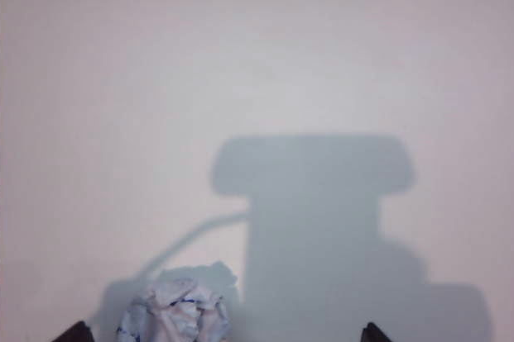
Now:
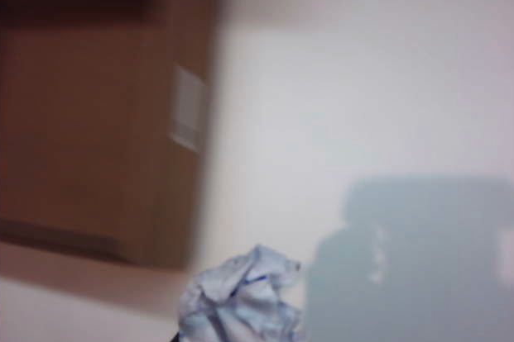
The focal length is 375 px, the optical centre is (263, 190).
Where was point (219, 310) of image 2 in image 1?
moved
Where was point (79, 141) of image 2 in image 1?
out of view
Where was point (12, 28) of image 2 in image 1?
out of view
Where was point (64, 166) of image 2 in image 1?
out of view
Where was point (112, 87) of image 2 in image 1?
out of view
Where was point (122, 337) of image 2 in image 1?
out of view
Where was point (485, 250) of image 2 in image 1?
[231, 40]
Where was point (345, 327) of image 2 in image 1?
[89, 153]
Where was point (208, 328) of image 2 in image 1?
moved
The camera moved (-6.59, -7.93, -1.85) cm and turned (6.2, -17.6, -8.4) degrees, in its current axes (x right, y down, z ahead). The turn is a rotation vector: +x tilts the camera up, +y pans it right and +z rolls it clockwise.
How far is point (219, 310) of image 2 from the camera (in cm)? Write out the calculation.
In image 1: it moved, so can't triangulate
Depth: about 8.7 cm
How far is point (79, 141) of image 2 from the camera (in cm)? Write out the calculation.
In image 1: out of view, so can't triangulate
Depth: about 28.9 cm
